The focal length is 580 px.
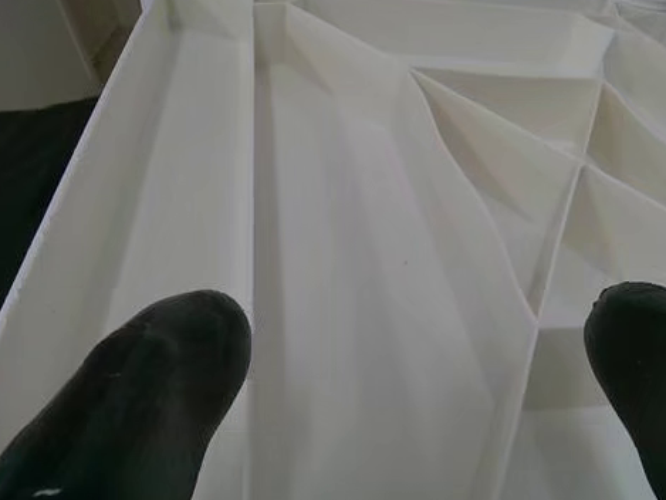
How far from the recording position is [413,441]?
146mm

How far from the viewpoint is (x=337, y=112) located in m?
0.285

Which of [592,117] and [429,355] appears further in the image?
[592,117]

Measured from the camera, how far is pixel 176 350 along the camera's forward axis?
0.077 m

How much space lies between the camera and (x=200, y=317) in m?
0.087

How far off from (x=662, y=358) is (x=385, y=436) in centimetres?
8.4

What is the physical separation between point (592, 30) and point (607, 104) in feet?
0.350

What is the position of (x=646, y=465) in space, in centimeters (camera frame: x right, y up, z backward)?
(4.8, -3.3, -8.4)

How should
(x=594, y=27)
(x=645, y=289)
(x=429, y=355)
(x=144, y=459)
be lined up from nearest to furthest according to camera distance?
1. (x=144, y=459)
2. (x=645, y=289)
3. (x=429, y=355)
4. (x=594, y=27)

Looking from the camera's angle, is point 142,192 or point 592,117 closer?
point 142,192

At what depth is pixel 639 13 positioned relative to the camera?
1.214 ft

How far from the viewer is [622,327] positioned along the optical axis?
90mm

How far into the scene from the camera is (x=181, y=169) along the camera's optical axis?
21.8 centimetres

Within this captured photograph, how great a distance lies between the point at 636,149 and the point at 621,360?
206mm

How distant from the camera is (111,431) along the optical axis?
0.203ft

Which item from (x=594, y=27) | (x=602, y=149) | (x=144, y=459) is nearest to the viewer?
(x=144, y=459)

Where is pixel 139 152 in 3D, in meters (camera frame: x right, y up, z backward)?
(-0.072, 0.036, -0.219)

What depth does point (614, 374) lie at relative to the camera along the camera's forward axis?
0.092m

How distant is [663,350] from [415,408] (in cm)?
8.4

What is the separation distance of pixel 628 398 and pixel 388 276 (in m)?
0.111

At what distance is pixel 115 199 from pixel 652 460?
0.549 feet

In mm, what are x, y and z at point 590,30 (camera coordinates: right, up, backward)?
(163, 139, -358)
